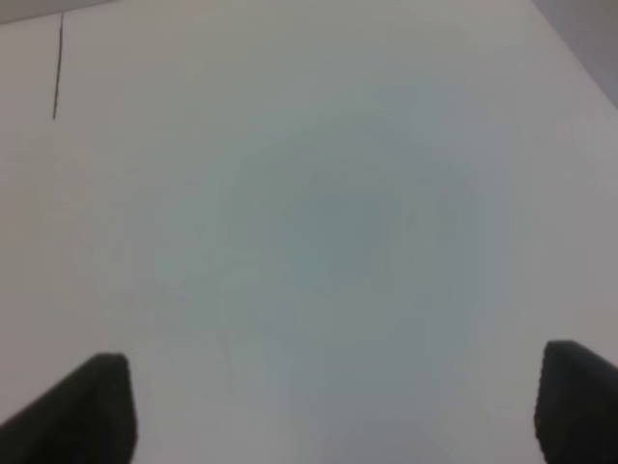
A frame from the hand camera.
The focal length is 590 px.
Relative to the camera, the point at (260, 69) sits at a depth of 24 inches.
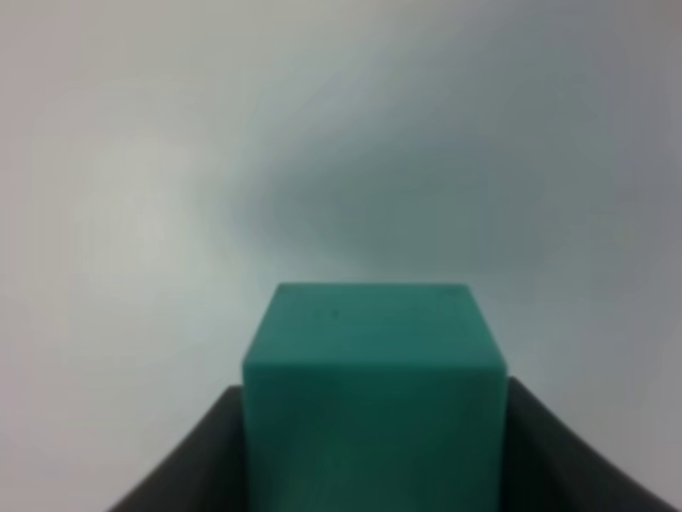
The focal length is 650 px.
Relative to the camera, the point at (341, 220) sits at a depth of 8 inches.
